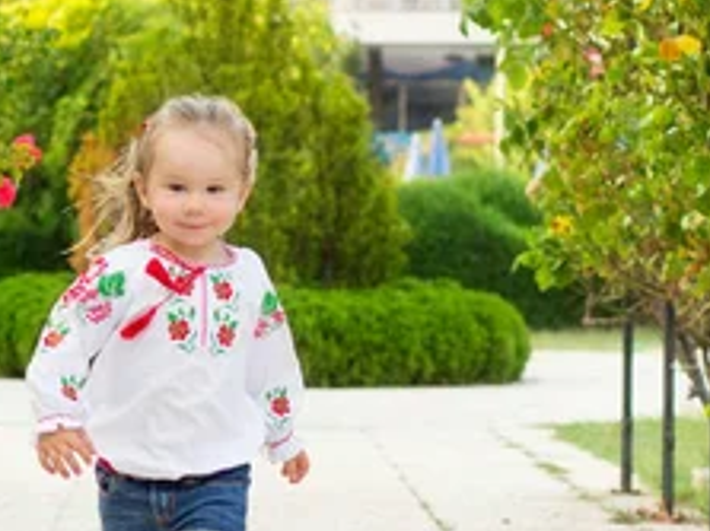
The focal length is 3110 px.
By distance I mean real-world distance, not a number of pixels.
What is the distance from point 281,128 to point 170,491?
52.7 ft

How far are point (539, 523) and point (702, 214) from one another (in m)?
3.57

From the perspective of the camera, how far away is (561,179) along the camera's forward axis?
10381 mm

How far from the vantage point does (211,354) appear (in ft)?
19.6

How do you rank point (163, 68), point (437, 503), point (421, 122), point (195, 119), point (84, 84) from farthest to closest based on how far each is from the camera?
point (421, 122) > point (84, 84) > point (163, 68) > point (437, 503) > point (195, 119)

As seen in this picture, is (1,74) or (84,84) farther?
(84,84)

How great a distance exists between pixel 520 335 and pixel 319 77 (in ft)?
9.22

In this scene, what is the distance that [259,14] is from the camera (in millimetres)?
22535

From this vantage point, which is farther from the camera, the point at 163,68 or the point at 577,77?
the point at 163,68

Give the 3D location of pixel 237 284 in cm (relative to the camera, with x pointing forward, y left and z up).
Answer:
(606, 23, -4)

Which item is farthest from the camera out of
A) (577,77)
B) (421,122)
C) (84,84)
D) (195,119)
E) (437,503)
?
(421,122)

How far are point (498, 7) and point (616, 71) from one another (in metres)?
0.41

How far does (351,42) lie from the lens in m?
50.8

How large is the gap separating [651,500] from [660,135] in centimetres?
502

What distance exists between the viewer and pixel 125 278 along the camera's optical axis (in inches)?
235

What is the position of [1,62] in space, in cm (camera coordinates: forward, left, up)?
(1446, 164, 95)

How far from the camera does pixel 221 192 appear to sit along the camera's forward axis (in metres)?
5.93

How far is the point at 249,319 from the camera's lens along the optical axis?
6062mm

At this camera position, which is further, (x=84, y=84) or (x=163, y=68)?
(x=84, y=84)

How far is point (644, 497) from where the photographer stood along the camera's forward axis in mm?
13335

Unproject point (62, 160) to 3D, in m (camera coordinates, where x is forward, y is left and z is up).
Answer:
(29.23, 2.76, 0.99)

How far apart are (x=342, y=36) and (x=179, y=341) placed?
145 ft

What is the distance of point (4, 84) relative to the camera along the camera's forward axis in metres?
14.2
